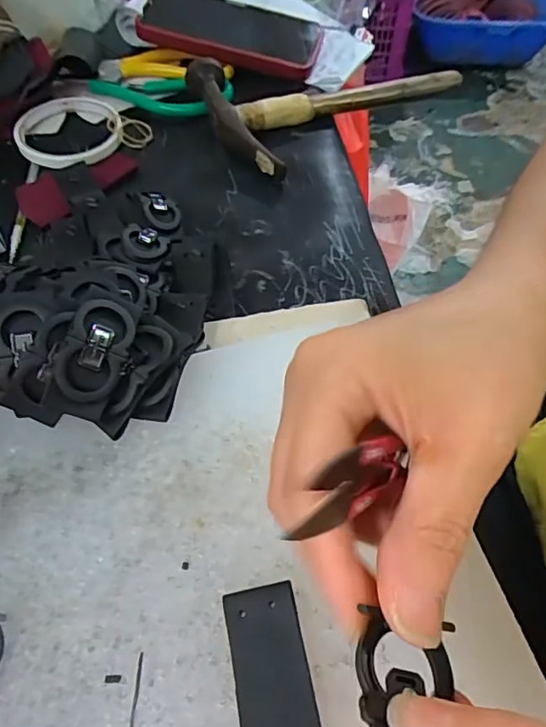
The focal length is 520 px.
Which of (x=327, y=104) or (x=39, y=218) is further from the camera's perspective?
(x=327, y=104)

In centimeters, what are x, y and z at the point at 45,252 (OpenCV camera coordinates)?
(-16.4, -8.0, 37.5)

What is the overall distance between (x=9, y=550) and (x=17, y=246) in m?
0.24

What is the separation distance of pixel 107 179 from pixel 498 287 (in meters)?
0.34

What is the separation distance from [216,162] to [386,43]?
6.195 feet

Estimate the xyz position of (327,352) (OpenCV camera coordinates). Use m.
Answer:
(0.016, -0.003, 0.153)

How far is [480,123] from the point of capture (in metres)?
1.81

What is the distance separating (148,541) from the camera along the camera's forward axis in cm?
21.1

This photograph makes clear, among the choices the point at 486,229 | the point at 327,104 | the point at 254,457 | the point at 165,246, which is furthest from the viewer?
the point at 486,229

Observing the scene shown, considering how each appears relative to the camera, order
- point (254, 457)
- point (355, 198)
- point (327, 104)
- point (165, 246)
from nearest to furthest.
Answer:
1. point (254, 457)
2. point (165, 246)
3. point (355, 198)
4. point (327, 104)

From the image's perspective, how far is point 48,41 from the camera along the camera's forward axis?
524 millimetres

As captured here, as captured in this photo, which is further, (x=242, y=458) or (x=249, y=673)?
(x=242, y=458)

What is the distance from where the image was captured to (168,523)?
0.21m

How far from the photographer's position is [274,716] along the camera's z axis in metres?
0.17

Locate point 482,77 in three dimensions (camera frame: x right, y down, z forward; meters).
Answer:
(0.823, -1.122, 2.113)

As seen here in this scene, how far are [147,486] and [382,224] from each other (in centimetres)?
89.5

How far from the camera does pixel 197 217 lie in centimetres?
38.9

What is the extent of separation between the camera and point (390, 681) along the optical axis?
0.429ft

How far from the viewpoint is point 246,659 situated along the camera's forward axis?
0.18m

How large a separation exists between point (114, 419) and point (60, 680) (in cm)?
10.3

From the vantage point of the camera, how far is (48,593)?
7.91 inches

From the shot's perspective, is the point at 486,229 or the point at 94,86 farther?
the point at 486,229

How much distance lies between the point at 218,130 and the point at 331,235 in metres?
0.14
